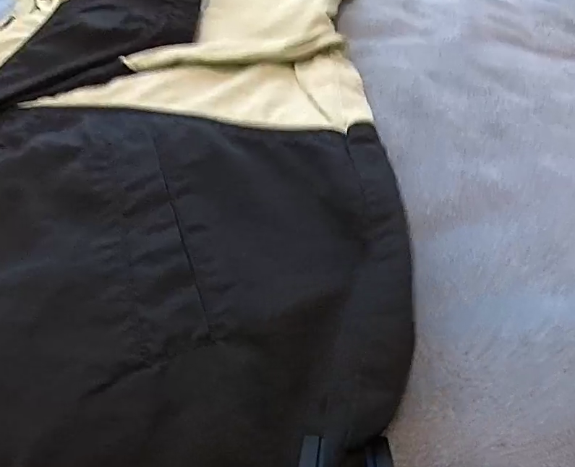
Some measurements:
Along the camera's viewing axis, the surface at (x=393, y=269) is 16 centimetres out.
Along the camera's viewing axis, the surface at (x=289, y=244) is 18 centimetres out.
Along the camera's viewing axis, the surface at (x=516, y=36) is 34 centimetres out.
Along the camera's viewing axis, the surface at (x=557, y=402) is 12 centimetres out.
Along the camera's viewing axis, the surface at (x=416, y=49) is 32 centimetres out.
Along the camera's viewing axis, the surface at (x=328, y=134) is 23 centimetres out.
